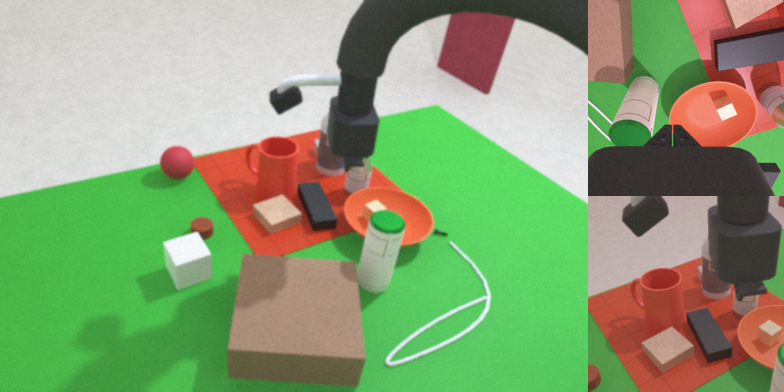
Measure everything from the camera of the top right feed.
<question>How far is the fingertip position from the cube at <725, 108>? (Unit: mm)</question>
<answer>My estimate: 188 mm.</answer>
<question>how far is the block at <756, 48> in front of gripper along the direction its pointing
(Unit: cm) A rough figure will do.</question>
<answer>I'd say 15 cm.</answer>
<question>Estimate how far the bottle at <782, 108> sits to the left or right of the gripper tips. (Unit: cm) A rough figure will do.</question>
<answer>About 16 cm right.</answer>
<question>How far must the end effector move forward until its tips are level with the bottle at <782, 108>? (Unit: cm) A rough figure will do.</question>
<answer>11 cm along the approach axis.</answer>
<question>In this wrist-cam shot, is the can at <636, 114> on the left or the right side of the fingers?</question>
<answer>I'd say left.</answer>
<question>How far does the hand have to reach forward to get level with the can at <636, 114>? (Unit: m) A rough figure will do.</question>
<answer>0.07 m along the approach axis.</answer>
